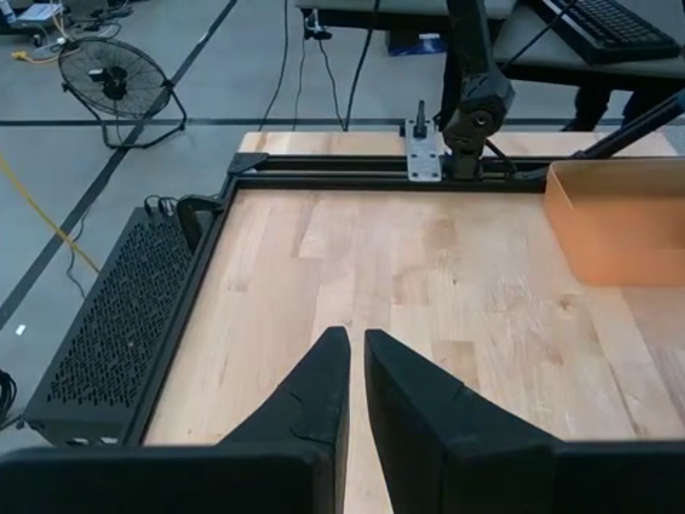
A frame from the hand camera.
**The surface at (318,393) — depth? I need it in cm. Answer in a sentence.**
The camera's distance to the surface at (318,393) comes out to 7.2 centimeters.

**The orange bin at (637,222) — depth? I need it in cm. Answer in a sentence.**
The camera's distance to the orange bin at (637,222) comes out to 68.9 centimeters.

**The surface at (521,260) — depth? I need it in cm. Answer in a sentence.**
The camera's distance to the surface at (521,260) comes out to 63.9 centimeters.

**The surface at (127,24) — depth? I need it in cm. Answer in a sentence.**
The camera's distance to the surface at (127,24) comes out to 380.2 centimeters.

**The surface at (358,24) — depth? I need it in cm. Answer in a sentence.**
The camera's distance to the surface at (358,24) comes out to 103.2 centimeters.

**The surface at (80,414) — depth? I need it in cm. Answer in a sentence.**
The camera's distance to the surface at (80,414) comes out to 75.9 centimeters.

